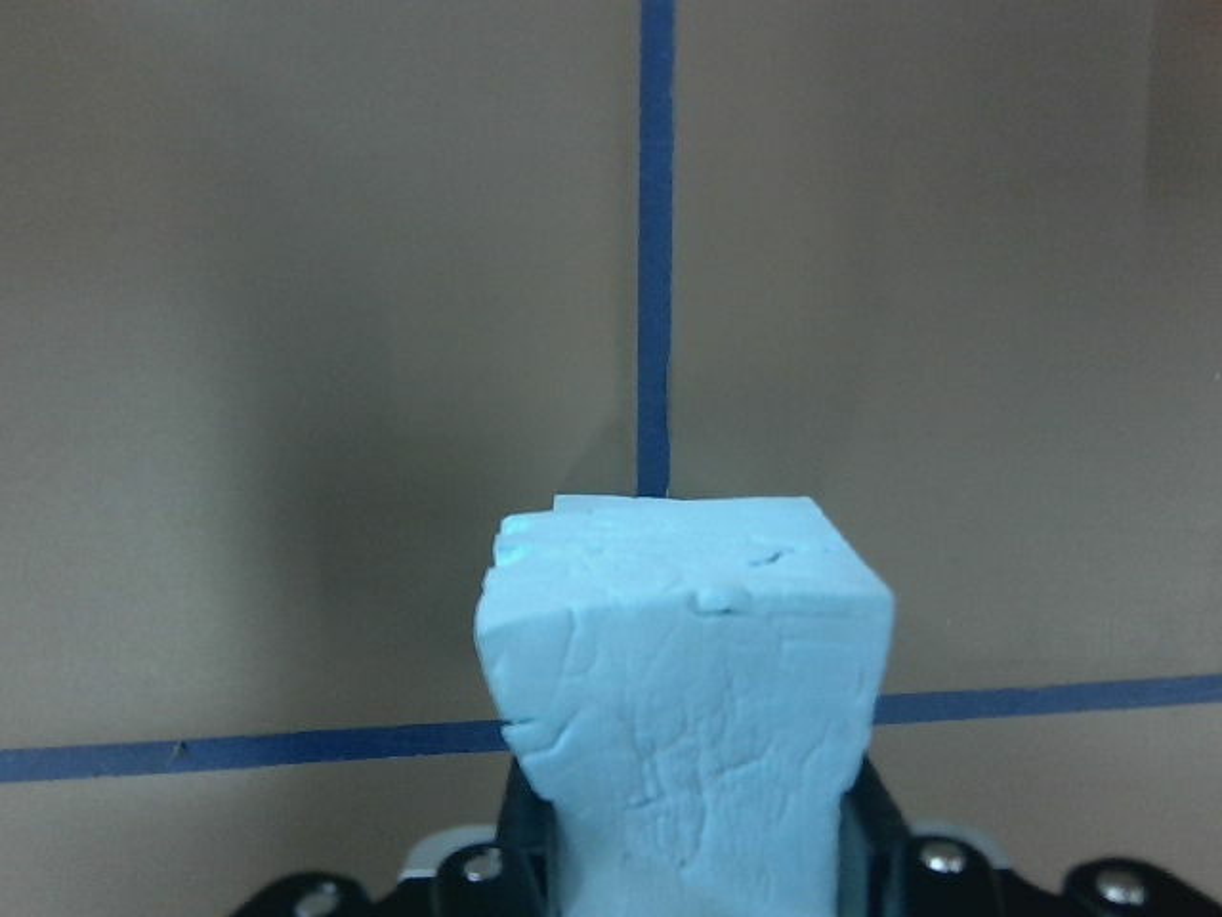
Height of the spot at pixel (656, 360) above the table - 0.0 inches
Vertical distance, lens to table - 10.2 inches
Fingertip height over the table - 4.3 inches
